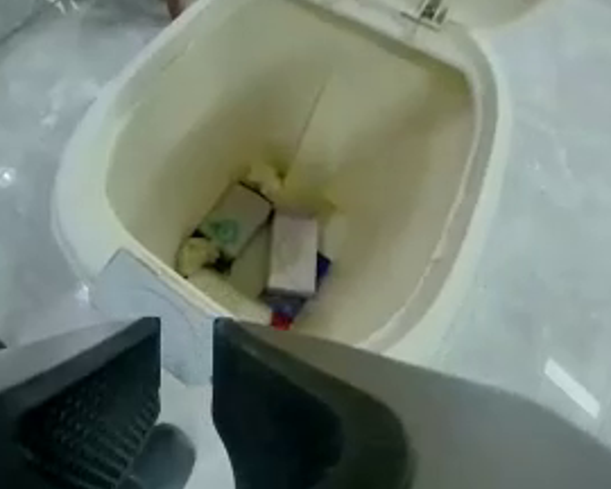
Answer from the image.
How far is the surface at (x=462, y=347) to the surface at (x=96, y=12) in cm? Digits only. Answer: 107.3
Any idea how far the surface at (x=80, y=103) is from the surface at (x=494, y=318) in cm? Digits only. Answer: 90.0
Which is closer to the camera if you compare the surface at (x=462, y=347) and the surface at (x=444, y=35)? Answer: surface at (x=444, y=35)
